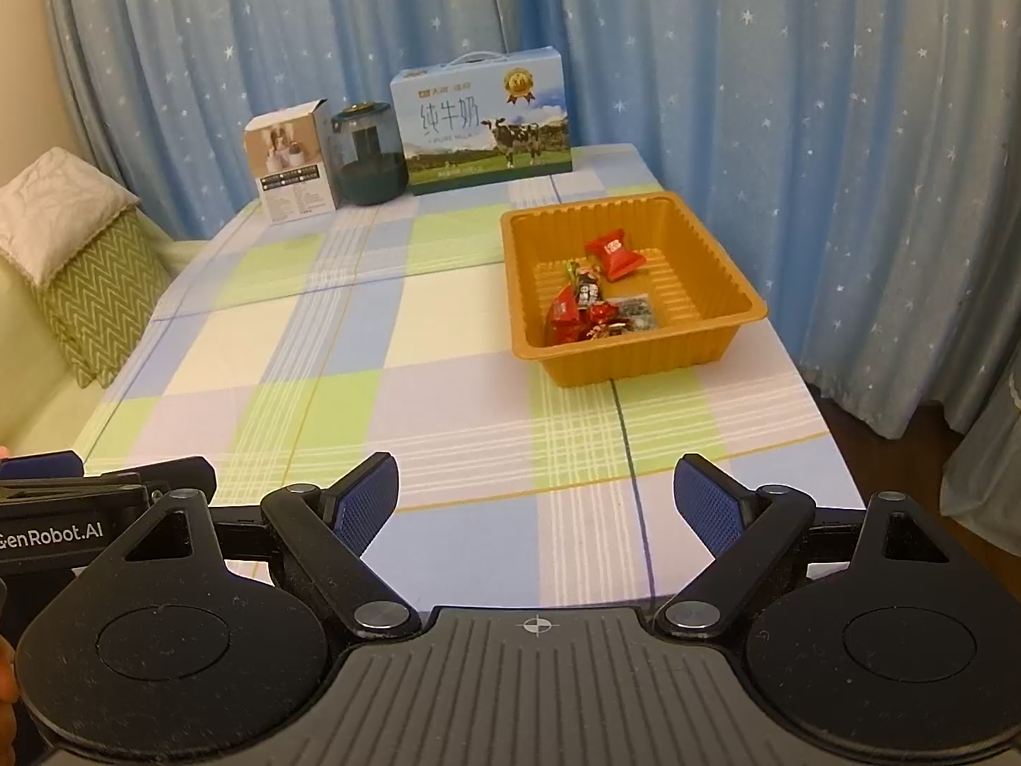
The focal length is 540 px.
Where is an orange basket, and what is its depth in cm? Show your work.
Position in the image: (701, 296)
Edges: (509, 303), (739, 271)
Span in the image = √((739 - 509)² + (303 - 271)²) = 232 px
Physical span ≈ 21.6 cm
Distance from the camera = focal length × physical span / span in the image = 540 × 21.6 / 232 = 50.3 cm
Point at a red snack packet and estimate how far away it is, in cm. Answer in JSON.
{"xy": [618, 261], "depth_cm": 59.2}
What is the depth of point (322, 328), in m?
0.590
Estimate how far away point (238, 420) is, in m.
0.480
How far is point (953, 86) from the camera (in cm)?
72.0
